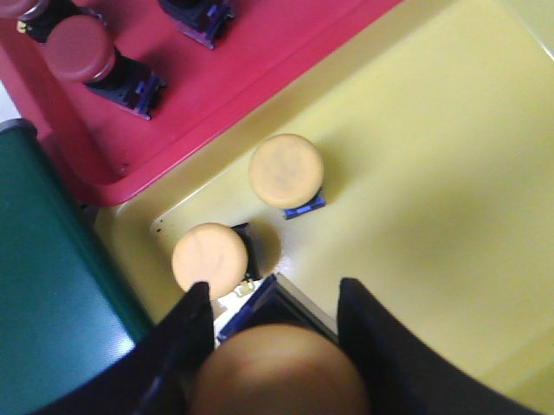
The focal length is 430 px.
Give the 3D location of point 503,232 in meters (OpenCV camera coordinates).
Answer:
(0.143, 0.022, 0.268)

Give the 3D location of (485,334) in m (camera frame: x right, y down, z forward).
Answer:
(0.129, 0.084, 0.263)

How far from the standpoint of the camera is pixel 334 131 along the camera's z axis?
0.952 ft

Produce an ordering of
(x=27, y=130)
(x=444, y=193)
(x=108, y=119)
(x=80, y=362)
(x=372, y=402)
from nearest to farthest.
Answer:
(x=372, y=402) → (x=80, y=362) → (x=27, y=130) → (x=444, y=193) → (x=108, y=119)

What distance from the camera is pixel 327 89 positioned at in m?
0.290

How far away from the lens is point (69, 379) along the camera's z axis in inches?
8.88

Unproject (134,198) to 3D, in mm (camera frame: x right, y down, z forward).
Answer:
(-89, 1, 272)

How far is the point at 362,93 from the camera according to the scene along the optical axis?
0.953 ft

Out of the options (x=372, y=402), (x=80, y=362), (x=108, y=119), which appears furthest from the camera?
(x=108, y=119)

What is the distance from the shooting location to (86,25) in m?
0.237

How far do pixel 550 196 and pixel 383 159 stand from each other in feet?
0.338

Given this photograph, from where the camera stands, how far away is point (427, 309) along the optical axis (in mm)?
269

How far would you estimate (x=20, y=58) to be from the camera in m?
0.305

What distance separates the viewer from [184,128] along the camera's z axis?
11.98 inches

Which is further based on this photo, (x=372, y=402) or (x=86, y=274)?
(x=86, y=274)

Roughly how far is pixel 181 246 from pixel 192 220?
0.080 metres

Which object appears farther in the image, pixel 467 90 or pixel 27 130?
pixel 467 90

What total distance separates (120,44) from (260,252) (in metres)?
0.187

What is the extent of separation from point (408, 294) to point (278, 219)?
0.096m

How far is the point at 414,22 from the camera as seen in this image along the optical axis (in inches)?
11.17

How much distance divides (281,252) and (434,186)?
10.8 cm

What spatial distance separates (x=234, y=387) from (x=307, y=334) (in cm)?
1.9
